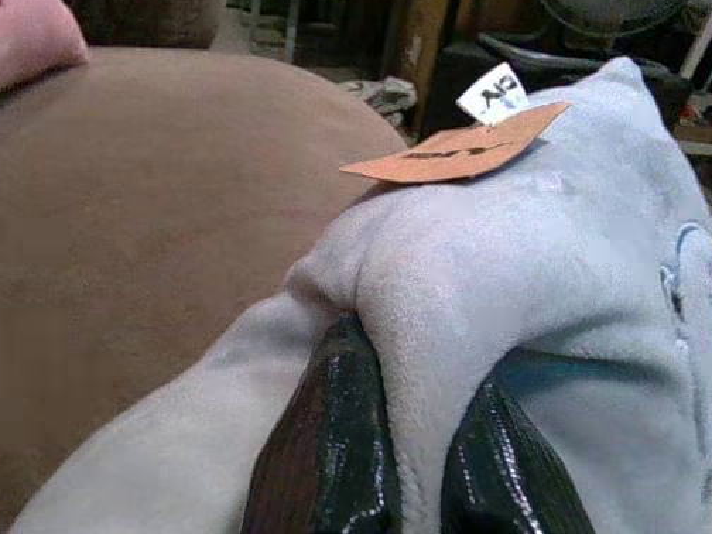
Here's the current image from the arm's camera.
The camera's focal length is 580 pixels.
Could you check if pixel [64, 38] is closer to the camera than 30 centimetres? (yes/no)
No.
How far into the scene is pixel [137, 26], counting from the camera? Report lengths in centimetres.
Approximately 67.4 centimetres.
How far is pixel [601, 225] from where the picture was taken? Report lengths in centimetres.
Approximately 11.3 centimetres.
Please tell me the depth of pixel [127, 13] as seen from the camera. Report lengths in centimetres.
Approximately 66.2 centimetres.
